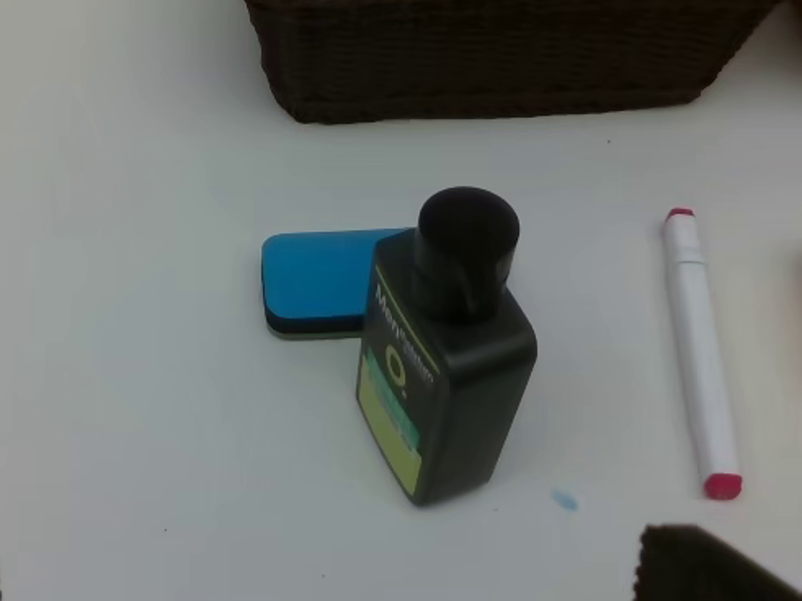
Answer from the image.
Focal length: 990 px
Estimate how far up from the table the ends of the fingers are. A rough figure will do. Approximately 25 cm.
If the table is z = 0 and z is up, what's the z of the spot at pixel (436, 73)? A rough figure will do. Approximately 4 cm.
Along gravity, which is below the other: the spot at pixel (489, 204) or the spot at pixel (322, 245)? The spot at pixel (322, 245).
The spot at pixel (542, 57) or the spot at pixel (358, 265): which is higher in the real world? The spot at pixel (542, 57).
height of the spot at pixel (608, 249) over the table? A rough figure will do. Approximately 0 cm.
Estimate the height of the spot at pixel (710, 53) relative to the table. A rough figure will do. Approximately 4 cm.
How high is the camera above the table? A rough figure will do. Approximately 37 cm.
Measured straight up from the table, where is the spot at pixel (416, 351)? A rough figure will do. Approximately 9 cm.
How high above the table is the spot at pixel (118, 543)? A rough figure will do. Approximately 0 cm.
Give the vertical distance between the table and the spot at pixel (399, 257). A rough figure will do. Approximately 10 cm.
